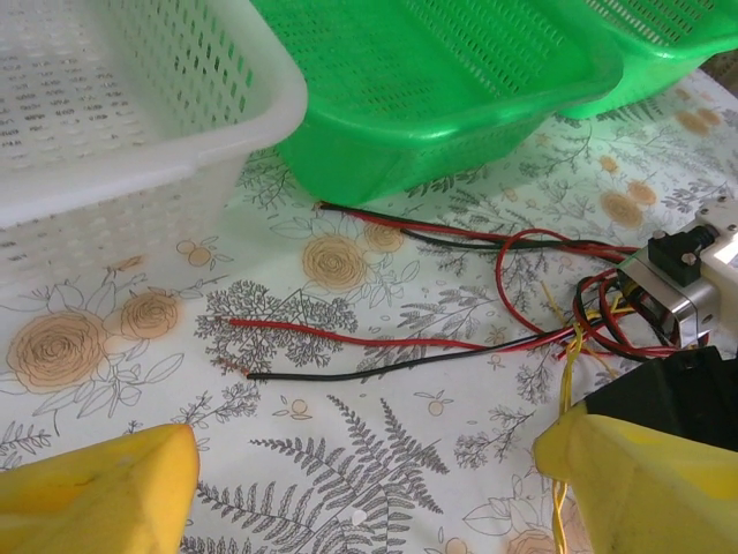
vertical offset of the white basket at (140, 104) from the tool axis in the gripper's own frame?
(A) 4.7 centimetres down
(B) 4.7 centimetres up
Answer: B
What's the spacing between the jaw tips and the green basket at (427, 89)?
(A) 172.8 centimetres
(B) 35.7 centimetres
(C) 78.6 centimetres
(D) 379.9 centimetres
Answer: B
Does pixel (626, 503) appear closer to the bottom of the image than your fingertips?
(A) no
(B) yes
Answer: B
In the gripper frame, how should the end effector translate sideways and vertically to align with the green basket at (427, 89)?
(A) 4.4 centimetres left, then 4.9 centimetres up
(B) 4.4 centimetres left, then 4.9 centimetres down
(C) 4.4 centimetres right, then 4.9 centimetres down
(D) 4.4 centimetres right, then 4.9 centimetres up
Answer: D
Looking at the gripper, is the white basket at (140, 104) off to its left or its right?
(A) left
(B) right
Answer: A
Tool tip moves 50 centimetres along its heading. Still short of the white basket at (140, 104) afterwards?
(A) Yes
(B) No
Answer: B
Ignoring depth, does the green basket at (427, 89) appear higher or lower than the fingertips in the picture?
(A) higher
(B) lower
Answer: A
